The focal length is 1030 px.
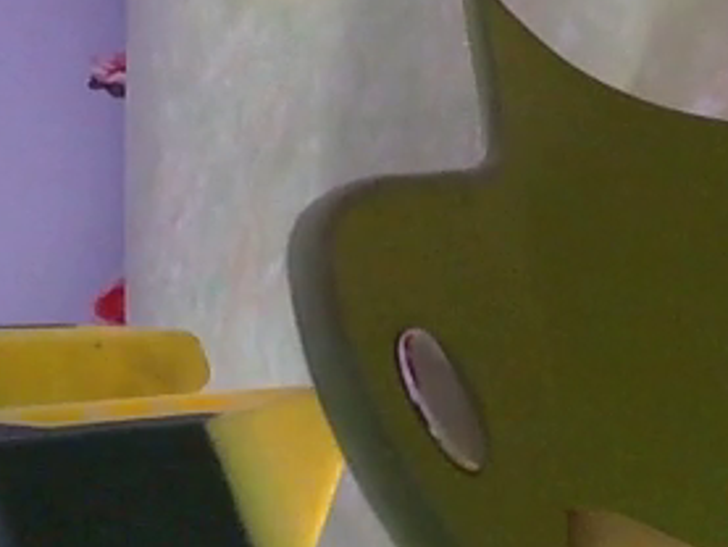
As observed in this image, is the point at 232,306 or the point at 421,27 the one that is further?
the point at 232,306

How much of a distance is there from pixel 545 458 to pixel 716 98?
0.116 m

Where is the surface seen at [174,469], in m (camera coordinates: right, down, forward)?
(-0.028, 0.030, 0.169)

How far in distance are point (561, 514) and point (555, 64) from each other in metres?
0.057

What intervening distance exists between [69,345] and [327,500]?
0.111m

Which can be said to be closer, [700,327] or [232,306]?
[700,327]

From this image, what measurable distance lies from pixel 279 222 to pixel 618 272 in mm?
302

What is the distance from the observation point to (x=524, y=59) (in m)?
0.115

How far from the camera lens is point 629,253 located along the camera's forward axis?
0.122m

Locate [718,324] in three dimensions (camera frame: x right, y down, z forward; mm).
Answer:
(48, 7, 134)

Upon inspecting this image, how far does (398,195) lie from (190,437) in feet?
0.323

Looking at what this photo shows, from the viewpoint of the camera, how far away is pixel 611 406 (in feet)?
0.359

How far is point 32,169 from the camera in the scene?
78.3 cm

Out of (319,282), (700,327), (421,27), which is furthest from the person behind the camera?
(421,27)

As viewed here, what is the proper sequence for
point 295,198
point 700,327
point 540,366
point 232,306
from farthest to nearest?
point 232,306 > point 295,198 > point 700,327 > point 540,366

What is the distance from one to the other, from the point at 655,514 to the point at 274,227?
31.9cm

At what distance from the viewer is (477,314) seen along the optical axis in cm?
8.6

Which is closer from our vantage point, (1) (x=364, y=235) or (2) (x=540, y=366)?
(1) (x=364, y=235)

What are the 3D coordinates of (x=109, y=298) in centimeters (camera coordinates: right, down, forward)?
(-18.2, 1.6, 78.9)

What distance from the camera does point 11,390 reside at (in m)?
0.263

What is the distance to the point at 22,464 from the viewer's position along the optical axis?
0.519ft

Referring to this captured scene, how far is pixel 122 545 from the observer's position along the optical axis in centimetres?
16.6

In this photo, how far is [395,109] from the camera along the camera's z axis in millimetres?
314
